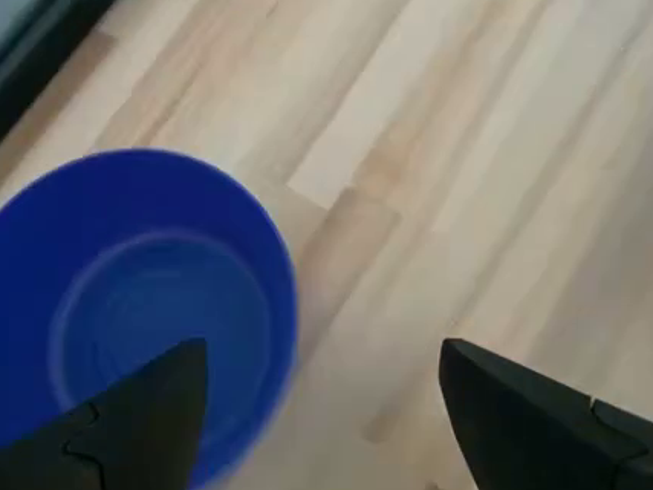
Tell me whether the jaws would still fall short of the dark blue bowl near [120, 305] once pushed 0.03 m along their axis. Write 1 for yes and 0 for no. 1
What lateral offset do the fingertips have to make up to be aligned with the dark blue bowl near [120, 305]? Answer in a sentence. The lateral shift required before the jaws line up with the dark blue bowl near [120, 305] is 0.075 m to the left.
